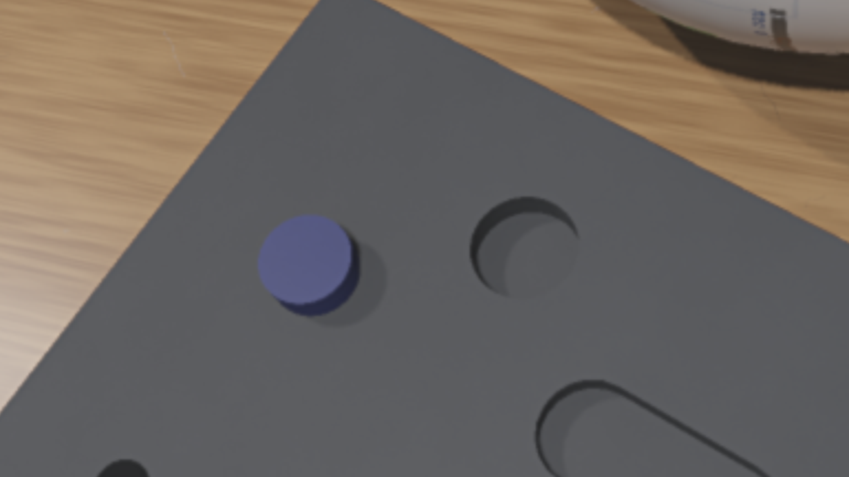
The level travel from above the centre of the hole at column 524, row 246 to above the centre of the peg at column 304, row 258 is 0.042 metres.
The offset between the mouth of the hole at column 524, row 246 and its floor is 0.008 metres.
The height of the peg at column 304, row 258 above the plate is 0.007 metres.
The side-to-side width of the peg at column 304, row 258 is 0.018 metres.
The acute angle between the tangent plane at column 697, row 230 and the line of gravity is 90°.
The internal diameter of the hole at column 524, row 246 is 0.022 metres.
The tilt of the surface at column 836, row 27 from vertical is 11°.
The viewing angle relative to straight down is 26°.
